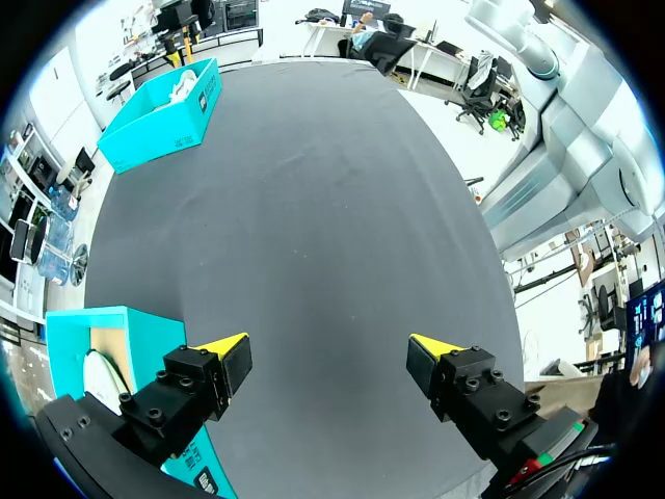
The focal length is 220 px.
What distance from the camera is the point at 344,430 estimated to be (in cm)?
25.5

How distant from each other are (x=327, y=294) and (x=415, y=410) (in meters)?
0.248

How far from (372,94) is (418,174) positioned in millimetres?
398

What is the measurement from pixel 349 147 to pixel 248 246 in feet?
1.046

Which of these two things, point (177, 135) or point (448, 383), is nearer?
point (448, 383)

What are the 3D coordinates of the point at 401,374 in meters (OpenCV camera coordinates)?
(0.112, 0.190, 0.298)

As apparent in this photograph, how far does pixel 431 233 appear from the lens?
40.2 centimetres

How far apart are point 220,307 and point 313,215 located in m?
0.219

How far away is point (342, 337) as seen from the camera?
311mm

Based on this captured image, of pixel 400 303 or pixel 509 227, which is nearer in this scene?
pixel 400 303

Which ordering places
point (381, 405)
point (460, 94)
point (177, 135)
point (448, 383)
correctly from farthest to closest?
point (460, 94) > point (177, 135) > point (381, 405) > point (448, 383)

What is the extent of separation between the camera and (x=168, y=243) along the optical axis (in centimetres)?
32.7

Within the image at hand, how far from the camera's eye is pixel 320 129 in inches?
18.92

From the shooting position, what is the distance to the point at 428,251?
1.266ft

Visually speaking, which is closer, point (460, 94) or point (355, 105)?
point (355, 105)

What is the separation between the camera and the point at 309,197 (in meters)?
0.397

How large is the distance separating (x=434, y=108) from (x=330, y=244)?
2.831 metres

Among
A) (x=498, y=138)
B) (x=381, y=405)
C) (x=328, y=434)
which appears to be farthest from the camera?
(x=498, y=138)

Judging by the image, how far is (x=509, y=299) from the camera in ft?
1.218

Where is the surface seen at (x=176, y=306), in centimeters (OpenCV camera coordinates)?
(-25.6, 8.5, 29.0)

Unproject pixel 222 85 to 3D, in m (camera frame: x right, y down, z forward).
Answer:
(-0.398, -0.622, 0.556)

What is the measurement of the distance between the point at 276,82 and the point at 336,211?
0.589 m

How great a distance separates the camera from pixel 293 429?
24.7cm
